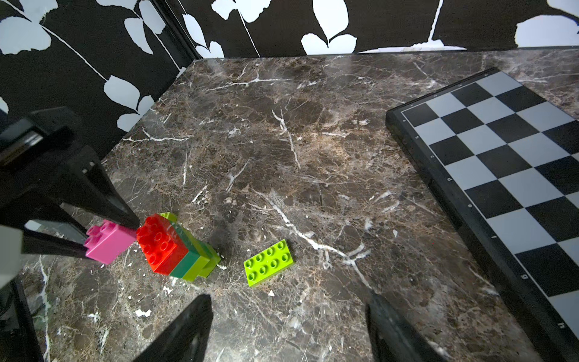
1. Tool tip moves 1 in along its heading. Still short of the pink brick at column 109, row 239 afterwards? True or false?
true
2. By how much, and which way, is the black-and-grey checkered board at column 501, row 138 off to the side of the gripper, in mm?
right by 234 mm
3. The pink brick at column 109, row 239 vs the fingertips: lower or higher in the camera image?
higher
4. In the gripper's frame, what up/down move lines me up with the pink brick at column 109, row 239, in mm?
down by 29 mm
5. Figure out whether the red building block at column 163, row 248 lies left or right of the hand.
left
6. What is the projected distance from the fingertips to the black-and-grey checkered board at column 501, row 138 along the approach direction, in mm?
160 mm
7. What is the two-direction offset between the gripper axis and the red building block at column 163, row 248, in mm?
left by 130 mm; down by 61 mm
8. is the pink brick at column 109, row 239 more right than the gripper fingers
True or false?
false
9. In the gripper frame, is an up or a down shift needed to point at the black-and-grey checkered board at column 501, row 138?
up
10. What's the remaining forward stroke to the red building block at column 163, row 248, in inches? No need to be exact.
4 in
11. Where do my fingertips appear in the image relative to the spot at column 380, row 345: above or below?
above
